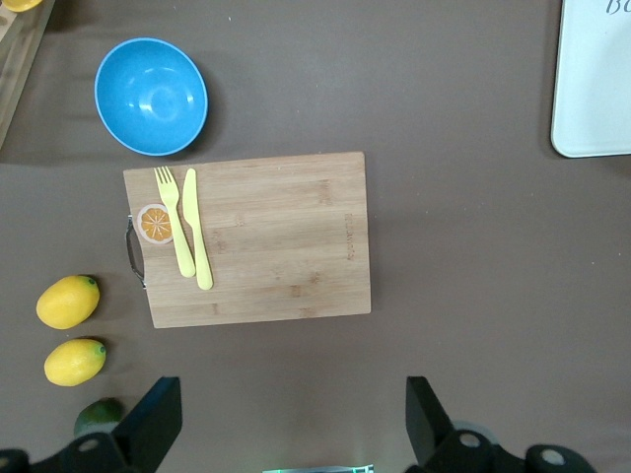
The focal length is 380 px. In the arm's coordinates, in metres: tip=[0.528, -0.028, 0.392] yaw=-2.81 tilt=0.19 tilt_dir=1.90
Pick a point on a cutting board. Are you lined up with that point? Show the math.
Cutting board: at (286, 219)
Going straight down, the gripper lands at: (310, 209)
Offset right in the image ~ -0.034 m
Offset up in the image ~ -0.013 m
Image right, in the arm's axes = (cos(yaw), sin(yaw)) = (cos(-2.81), sin(-2.81)) = (-0.946, -0.326)
Image up, in the arm's axes = (-sin(yaw), cos(yaw)) = (0.326, -0.946)
Move = offset right * image right + offset up * image up = -0.034 * (-0.946, -0.326) + (-0.013) * (0.326, -0.946) = (0.028, 0.023) m
Target = tip + move = (0.528, -0.028) + (0.028, 0.023) = (0.556, -0.005) m
Length of the move = sqrt(0.028**2 + 0.023**2) = 0.036 m
Lined up (within 0.02 m)? 0.036 >= 0.02, so no
